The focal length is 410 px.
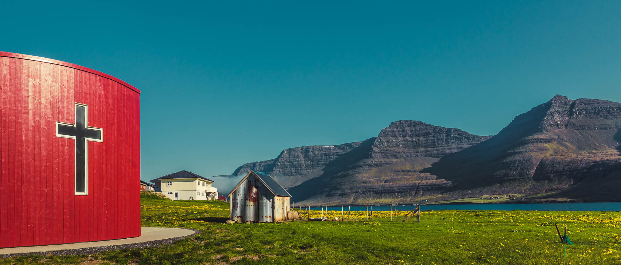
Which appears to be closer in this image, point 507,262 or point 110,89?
point 507,262

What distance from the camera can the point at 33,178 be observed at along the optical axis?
2045 centimetres

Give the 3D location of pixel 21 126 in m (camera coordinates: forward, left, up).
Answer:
(20.39, 14.52, 0.30)

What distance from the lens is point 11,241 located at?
19891 millimetres

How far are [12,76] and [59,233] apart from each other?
27.5 ft

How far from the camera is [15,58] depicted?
67.8 feet

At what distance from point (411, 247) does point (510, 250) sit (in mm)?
5173

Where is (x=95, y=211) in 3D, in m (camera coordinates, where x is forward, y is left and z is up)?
(22.78, 12.08, -4.43)

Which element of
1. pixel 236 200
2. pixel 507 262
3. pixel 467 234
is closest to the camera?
pixel 507 262

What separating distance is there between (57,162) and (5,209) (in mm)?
3051

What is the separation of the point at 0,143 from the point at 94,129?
4.42m

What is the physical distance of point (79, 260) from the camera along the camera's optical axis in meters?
17.0

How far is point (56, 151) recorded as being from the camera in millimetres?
21297

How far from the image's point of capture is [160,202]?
240 ft

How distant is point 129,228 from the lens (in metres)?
25.2

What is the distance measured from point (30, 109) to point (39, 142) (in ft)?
5.73

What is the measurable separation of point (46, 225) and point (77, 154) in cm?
387

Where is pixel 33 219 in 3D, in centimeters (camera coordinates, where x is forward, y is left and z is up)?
(2041, 1393, -438)

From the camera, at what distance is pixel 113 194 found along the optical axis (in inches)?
944

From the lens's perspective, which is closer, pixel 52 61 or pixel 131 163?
pixel 52 61

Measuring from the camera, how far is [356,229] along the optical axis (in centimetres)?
3491

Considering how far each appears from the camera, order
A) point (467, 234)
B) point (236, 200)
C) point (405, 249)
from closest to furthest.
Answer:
point (405, 249) < point (467, 234) < point (236, 200)

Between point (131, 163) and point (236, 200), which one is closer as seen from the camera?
point (131, 163)
